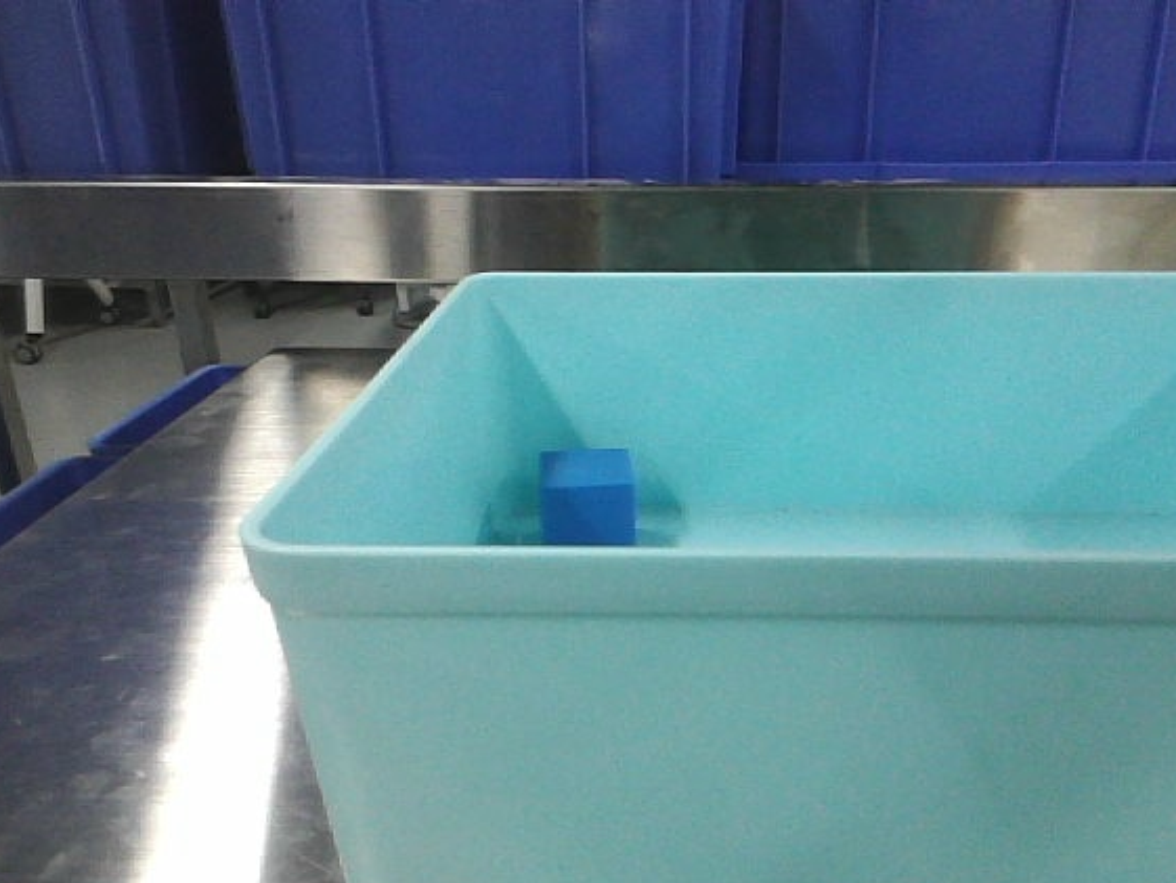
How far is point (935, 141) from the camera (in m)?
0.781
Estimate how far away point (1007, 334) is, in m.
0.407
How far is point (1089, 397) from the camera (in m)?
0.416
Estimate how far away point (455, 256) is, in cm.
63.3
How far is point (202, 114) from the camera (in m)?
0.759
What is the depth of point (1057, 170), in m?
0.774
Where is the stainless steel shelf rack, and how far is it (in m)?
(267, 233), 0.634 m
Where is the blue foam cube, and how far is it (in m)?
(590, 496), 0.376 m
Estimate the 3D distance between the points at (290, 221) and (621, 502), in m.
0.374
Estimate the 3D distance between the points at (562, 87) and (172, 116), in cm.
26.8
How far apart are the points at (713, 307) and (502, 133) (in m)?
0.352
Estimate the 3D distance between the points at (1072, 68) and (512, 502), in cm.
58.4
